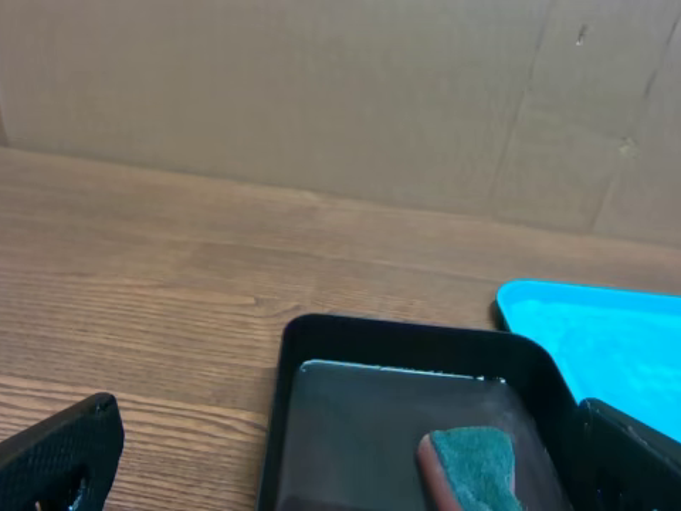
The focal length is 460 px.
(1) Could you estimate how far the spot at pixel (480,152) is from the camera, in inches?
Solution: 22.7 in
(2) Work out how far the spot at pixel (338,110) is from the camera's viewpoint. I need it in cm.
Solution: 56.3 cm
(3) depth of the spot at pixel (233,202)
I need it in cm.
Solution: 56.5 cm
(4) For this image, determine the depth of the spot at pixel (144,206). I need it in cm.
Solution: 52.4 cm
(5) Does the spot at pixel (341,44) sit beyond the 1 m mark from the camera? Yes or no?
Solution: no
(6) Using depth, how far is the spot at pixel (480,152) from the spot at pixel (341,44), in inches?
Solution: 8.4 in
